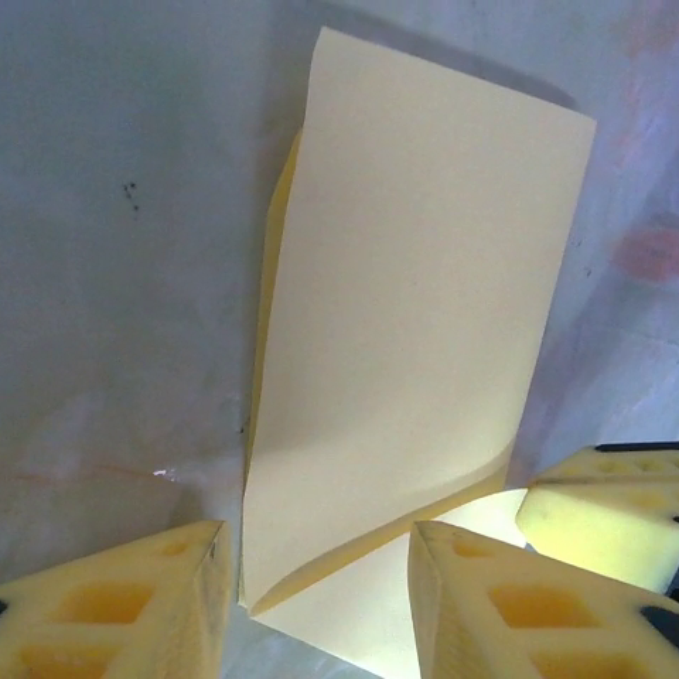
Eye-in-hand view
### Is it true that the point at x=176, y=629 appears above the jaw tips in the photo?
No.

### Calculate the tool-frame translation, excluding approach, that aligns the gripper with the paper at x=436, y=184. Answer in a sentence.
The move is 2.3 cm to the right and 4.5 cm up.

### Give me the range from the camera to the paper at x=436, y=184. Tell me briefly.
11.0 cm.

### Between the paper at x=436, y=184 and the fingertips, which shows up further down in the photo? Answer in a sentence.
In the photo, the fingertips appear further down.

